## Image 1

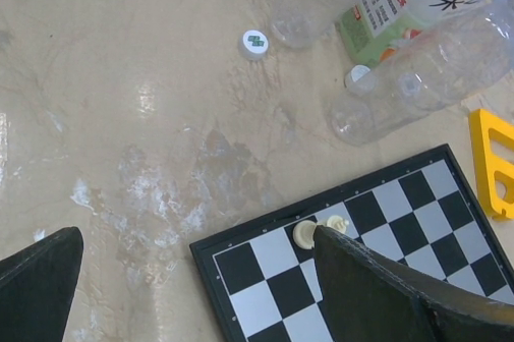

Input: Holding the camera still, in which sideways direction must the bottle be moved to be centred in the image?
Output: left
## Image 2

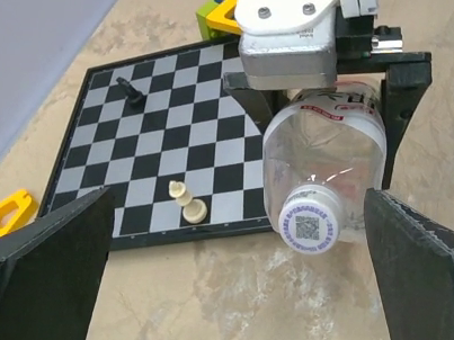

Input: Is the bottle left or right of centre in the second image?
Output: right
